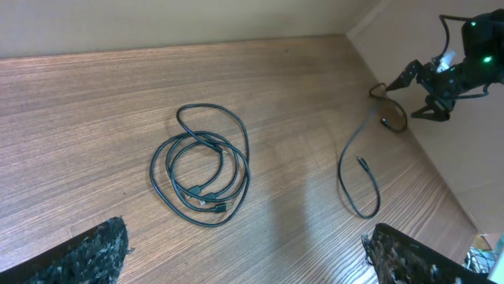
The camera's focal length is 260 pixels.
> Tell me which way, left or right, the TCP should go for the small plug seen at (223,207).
Left.
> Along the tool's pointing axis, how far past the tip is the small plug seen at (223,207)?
About 27.3 centimeters.
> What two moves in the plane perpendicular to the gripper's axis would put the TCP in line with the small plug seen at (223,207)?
Left 5.0 centimeters and down 22.0 centimeters.
